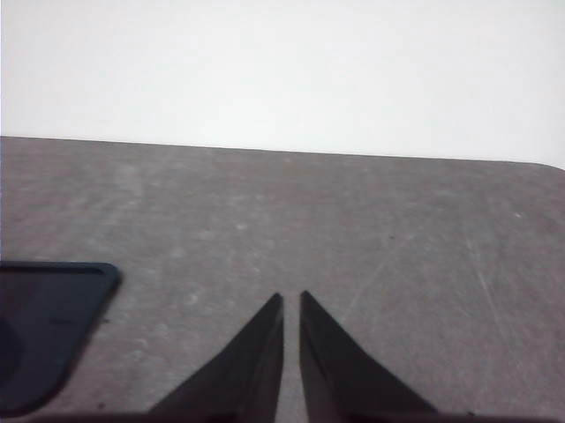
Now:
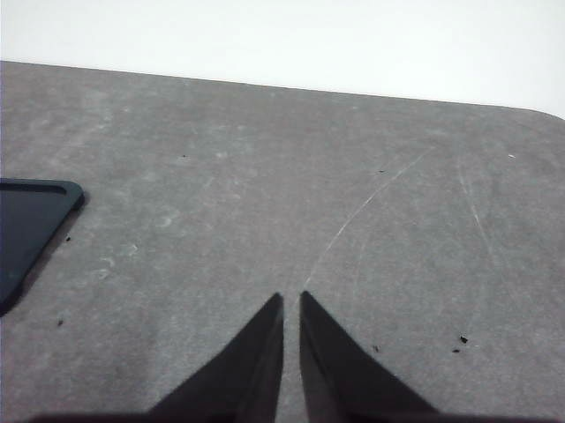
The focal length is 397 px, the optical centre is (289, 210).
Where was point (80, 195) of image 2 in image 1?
[116, 275]
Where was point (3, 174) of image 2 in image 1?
[47, 257]
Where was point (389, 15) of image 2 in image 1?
[393, 85]
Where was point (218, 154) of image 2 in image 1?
[239, 226]
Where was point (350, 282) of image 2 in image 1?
hidden
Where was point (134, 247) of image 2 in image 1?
[165, 326]
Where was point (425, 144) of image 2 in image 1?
[433, 206]
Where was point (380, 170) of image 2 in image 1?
[391, 236]
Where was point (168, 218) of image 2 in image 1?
[194, 296]
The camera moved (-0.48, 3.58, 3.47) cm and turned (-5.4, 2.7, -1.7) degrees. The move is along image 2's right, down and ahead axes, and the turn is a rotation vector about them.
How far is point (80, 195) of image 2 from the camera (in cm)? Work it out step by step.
Same point in image 1: (116, 275)
Lens distortion: small
Corrected for the turn = (116, 275) rotated by (5.4, -2.7, 1.7) degrees = (94, 233)
Disparity in y = 233 - 195 = 38 px
Pixels from centre = 233 - 210 = 23 px
Depth = (focal length × move down - pixels from centre × move ahead) / disparity = (397 × 3.58 - 23 × 3.47) / 38 = (1421.26 - 79.81) / 38 = 1341.45 / 38 = 35.3 cm
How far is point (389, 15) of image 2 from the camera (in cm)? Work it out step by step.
Same point in image 1: (393, 85)
Lens distortion: small
Corrected for the turn = (393, 85) rotated by (5.4, -2.7, 1.7) degrees = (381, 47)
Disparity in y = 47 - 15 = 32 px
Pixels from centre = 47 - 210 = -163 px
Depth = (focal length × move down - pixels from centre × move ahead) / disparity = (397 × 3.58 - (-163) × 3.47) / 32 = (1421.26 - (-565.61)) / 32 = 1986.87 / 32 = 62.1 cm
